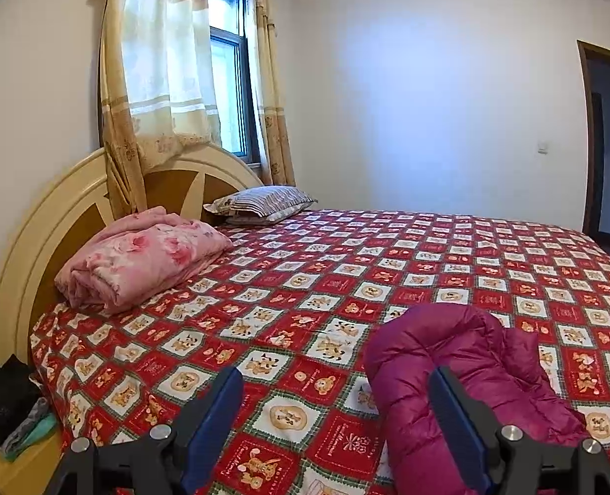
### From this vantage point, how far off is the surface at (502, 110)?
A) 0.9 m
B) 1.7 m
B

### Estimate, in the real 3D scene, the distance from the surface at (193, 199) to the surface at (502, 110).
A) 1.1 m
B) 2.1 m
B

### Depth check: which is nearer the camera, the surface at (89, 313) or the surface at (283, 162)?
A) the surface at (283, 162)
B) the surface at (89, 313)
B

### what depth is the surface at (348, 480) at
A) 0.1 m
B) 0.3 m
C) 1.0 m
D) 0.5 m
B

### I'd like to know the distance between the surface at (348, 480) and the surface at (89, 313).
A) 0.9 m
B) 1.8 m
A

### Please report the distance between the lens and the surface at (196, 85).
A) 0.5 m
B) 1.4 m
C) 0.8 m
B

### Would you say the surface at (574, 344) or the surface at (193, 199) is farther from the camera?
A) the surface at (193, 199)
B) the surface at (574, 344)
A

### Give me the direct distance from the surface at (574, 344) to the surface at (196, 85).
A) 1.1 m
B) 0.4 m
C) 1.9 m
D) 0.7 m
C

